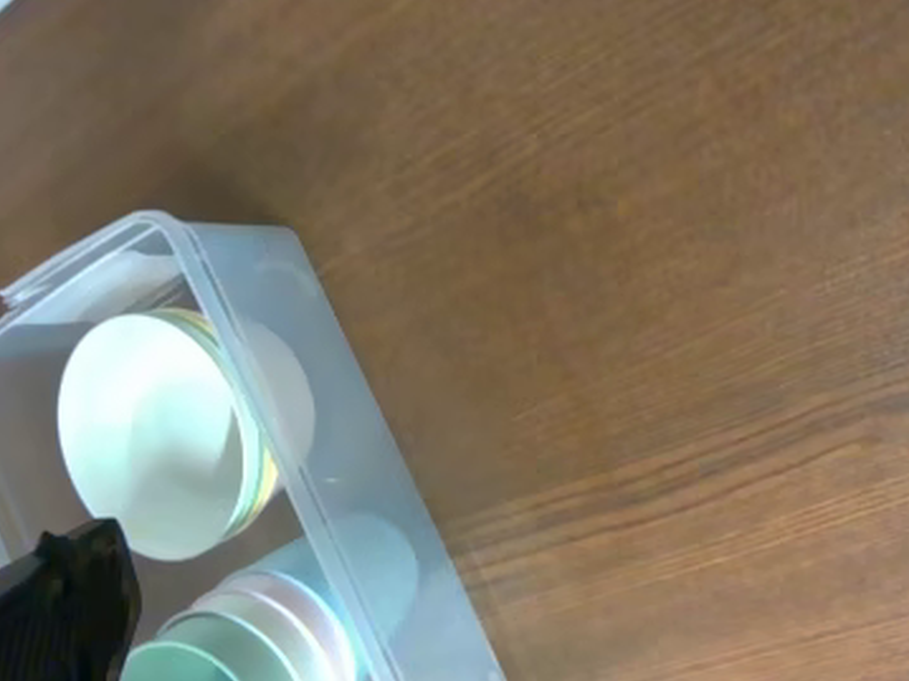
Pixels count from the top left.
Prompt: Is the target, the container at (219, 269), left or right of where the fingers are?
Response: left

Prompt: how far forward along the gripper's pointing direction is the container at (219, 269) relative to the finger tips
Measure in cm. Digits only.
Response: 25.1

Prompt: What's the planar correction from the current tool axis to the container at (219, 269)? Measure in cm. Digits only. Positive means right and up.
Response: [-13.7, -8.0]

